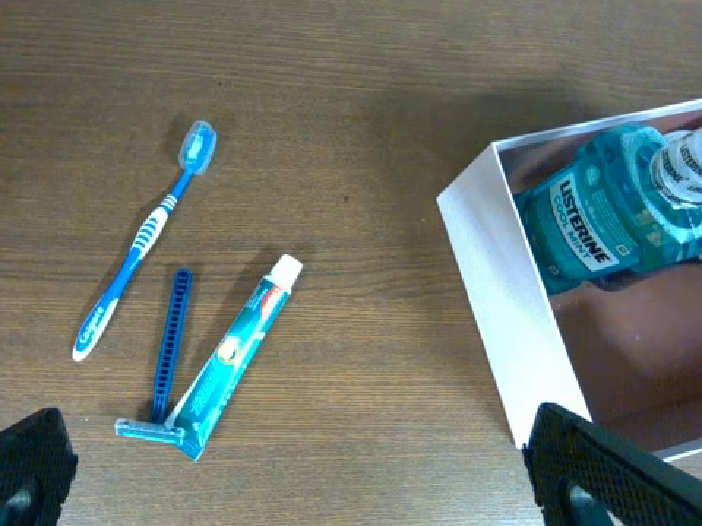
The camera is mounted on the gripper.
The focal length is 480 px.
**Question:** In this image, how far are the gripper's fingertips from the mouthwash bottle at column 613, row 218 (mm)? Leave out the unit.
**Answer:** 222

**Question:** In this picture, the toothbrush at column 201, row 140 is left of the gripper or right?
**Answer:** left

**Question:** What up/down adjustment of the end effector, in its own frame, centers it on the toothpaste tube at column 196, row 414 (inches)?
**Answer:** 5.9 down

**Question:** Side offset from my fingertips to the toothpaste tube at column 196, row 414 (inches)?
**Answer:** 2.7 left

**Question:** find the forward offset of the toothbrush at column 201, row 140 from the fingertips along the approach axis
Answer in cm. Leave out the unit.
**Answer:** 27.1

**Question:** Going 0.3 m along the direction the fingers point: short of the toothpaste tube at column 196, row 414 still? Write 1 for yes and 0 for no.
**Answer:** 0

